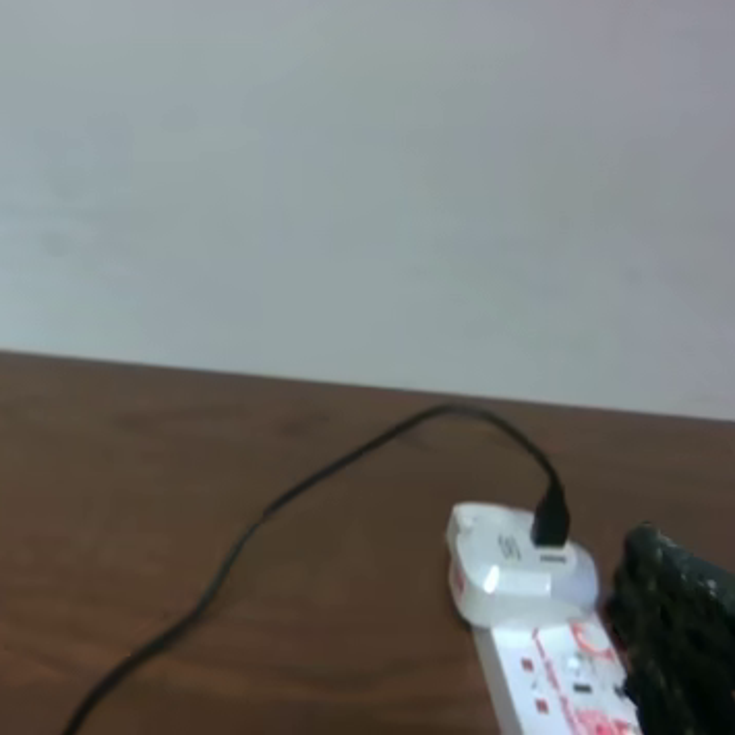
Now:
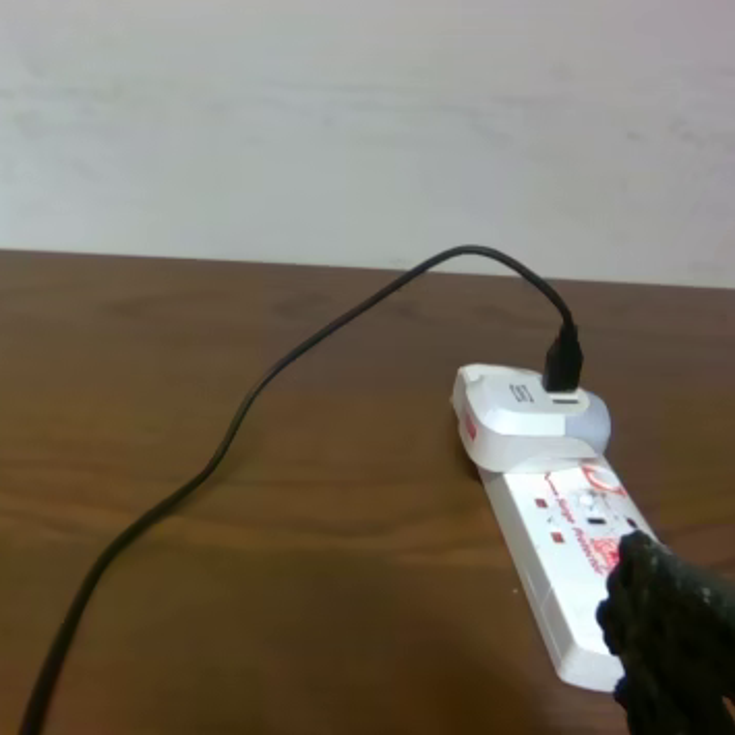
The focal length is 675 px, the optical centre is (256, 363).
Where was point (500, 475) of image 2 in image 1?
[487, 630]
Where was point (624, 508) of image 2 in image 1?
[612, 674]
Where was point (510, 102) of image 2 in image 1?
[512, 239]
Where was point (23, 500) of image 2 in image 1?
[17, 630]
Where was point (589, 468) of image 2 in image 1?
[578, 627]
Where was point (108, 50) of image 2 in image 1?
[132, 179]
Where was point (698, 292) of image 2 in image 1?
[702, 425]
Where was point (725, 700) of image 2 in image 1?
on the gripper
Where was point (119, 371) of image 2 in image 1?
[122, 492]
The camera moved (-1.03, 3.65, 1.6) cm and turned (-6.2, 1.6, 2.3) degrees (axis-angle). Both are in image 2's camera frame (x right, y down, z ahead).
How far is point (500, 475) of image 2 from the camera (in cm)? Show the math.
Same point in image 1: (487, 630)
Lens distortion: small
Without the rotation = (487, 630) rotated by (6.2, -1.6, -2.3) degrees = (467, 538)
Disparity in y = 538 − 475 = 63 px
Pixels from centre = 538 − 363 = 175 px
Depth = (focal length × move down − pixels from centre × move ahead) / disparity = (675 × 3.65 − 175 × 1.6) / 63 = (2463.75 − 280) / 63 = 2183.75 / 63 = 34.7 cm
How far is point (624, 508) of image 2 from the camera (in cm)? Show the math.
Same point in image 1: (612, 674)
Lens distortion: small
Without the rotation = (612, 674) rotated by (6.2, -1.6, -2.3) degrees = (584, 573)
Disparity in y = 573 − 508 = 65 px
Pixels from centre = 573 − 363 = 210 px
Depth = (focal length × move down − pixels from centre × move ahead) / disparity = (675 × 3.65 − 210 × 1.6) / 65 = (2463.75 − 336) / 65 = 2127.75 / 65 = 32.7 cm
